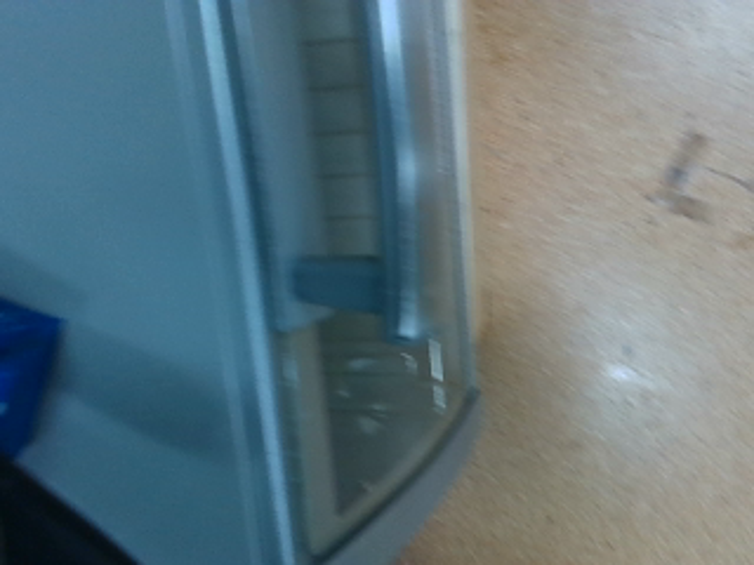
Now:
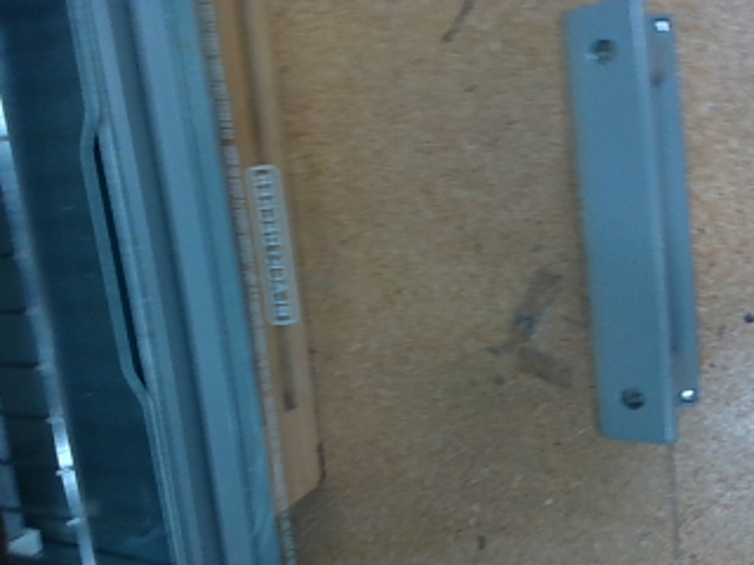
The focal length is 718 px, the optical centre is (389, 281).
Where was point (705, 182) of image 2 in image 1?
out of view
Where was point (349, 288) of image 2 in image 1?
[523, 156]
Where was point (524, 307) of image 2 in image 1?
[677, 161]
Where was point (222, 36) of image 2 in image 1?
out of view
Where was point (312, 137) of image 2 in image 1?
[498, 31]
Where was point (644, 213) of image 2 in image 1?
out of view
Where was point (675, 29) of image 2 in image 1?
out of view
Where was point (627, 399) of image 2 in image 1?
out of view
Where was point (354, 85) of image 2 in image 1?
out of view
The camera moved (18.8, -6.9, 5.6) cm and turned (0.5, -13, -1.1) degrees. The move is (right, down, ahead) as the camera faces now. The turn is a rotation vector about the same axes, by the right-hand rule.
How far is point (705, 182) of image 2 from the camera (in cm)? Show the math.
Same point in image 1: out of view, so can't triangulate
Depth by eye ≈ 25.6 cm
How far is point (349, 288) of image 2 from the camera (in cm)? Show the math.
Same point in image 1: (523, 156)
Lens distortion: small
Without the rotation = (523, 156) rotated by (-0.5, 13, 1.1) degrees = (704, 158)
Disparity in x = 704 − 349 = 355 px
Pixels from centre = 704 − 389 = 315 px
Depth = (focal length × move right − pixels from centre × move ahead) ÷ disparity = (718 × 18.8 − 315 × 5.6) ÷ 355 = (13498.4 − 1764) ÷ 355 = 11734.4 ÷ 355 = 33.1 cm
